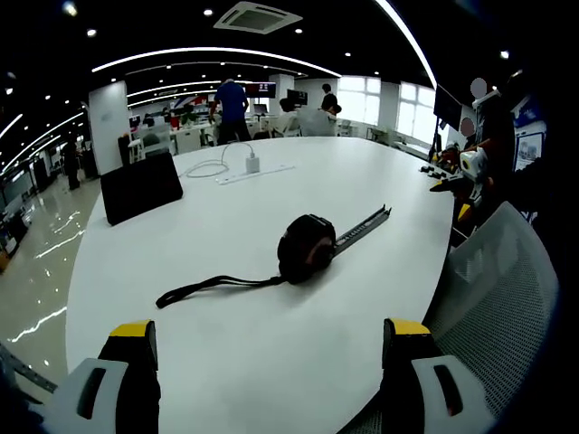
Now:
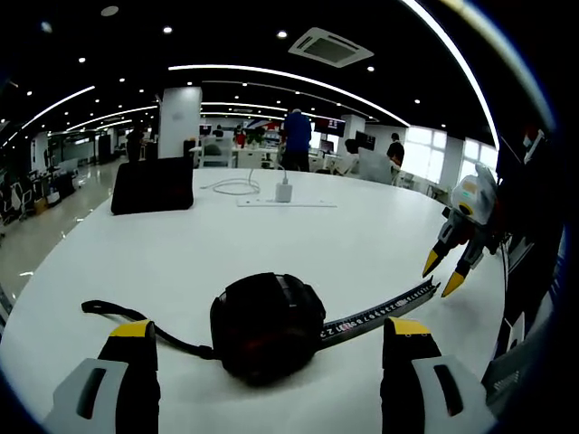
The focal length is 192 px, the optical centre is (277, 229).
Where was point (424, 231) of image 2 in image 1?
[371, 174]
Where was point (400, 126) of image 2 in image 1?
[330, 77]
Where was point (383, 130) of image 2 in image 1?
[313, 84]
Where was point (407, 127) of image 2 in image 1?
[338, 78]
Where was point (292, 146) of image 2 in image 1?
[229, 116]
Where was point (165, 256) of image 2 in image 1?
[194, 238]
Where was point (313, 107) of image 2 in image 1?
[239, 73]
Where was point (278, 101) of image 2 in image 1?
[203, 75]
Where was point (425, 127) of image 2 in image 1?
[357, 76]
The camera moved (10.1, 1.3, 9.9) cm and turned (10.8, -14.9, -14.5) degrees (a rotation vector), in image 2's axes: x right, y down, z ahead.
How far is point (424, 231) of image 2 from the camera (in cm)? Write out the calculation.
Same point in image 1: (371, 174)
Lens distortion: too large to triangulate
Estimated depth ~ 48.8 cm
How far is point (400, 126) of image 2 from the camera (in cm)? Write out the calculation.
Same point in image 1: (330, 77)
Lens distortion: too large to triangulate
Estimated depth ~ 493.5 cm
